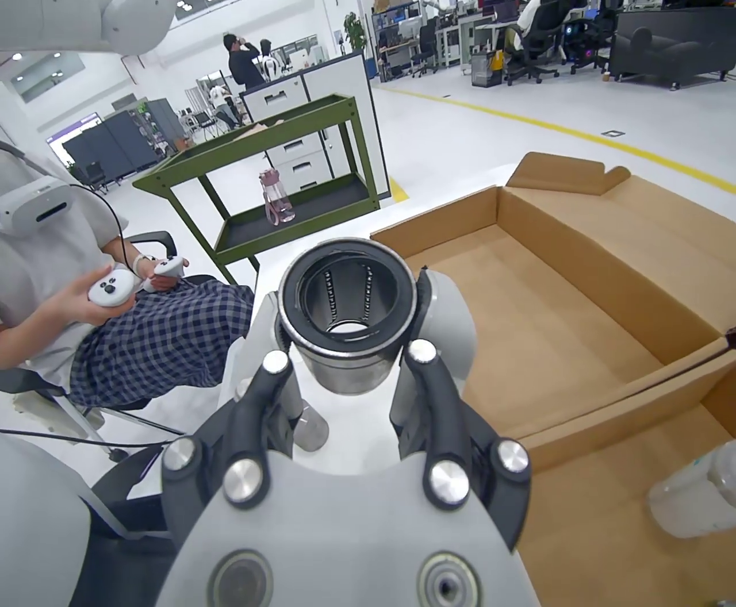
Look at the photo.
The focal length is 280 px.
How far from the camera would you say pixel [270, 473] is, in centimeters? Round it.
6 centimeters
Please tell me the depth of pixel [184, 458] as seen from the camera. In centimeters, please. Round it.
7 centimeters
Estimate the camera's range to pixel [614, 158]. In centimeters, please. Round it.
154 centimeters
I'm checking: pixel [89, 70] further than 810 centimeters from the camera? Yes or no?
no
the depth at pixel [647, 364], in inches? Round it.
9 inches
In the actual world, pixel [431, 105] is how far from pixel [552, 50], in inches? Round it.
61 inches
